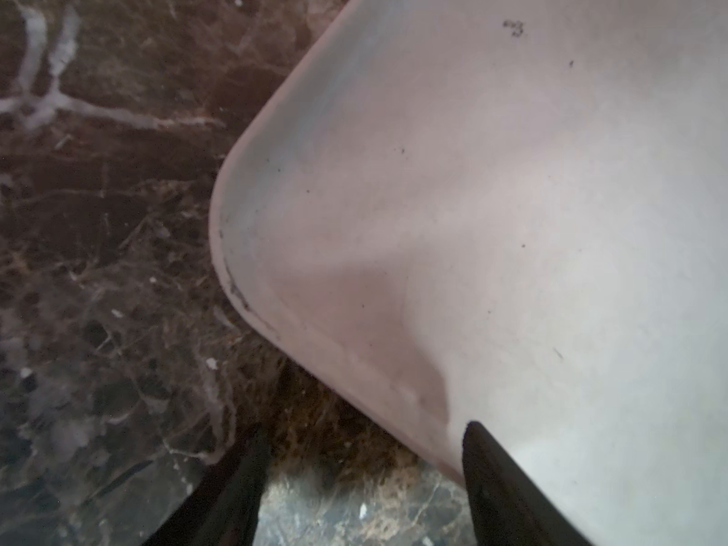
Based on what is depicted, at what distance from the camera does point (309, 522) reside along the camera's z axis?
0.102 m

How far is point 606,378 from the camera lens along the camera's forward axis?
120 mm

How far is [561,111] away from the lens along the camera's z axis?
0.113 meters

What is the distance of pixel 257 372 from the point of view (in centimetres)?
9.8

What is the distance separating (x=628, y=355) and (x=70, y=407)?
191mm

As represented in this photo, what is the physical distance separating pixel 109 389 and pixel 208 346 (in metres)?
0.029

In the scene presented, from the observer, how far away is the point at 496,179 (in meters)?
0.109

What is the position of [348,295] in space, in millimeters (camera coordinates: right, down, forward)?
(-5, 7, 99)

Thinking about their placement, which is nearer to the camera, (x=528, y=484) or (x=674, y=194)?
(x=528, y=484)

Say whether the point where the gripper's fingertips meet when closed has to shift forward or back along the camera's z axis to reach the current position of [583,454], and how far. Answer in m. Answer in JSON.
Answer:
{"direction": "forward", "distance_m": 0.024}

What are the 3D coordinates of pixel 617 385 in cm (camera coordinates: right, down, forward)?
(9.8, 4.1, 12.1)

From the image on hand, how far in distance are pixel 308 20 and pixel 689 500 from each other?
0.736ft

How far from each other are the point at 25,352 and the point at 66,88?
0.072 meters

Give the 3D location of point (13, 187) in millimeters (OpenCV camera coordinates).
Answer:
(-99, -23, 85)

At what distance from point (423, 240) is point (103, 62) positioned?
0.362 ft

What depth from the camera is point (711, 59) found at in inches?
4.89

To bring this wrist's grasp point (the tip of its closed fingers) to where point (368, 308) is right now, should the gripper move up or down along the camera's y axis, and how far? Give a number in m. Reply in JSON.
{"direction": "up", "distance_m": 0.037}

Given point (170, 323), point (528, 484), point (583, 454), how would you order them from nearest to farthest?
point (528, 484) < point (170, 323) < point (583, 454)

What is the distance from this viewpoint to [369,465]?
0.105 m

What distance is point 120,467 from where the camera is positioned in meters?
0.092

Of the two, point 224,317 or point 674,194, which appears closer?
point 224,317

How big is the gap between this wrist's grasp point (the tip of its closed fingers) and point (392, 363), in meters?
0.024

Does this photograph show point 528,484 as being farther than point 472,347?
No

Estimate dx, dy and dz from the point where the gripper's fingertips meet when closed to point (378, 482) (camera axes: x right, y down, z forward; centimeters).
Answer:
(0.6, 1.8, 1.0)

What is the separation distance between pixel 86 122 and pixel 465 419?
150 mm

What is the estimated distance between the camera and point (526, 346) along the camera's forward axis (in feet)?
0.375

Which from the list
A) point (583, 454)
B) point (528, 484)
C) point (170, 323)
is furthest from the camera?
point (583, 454)
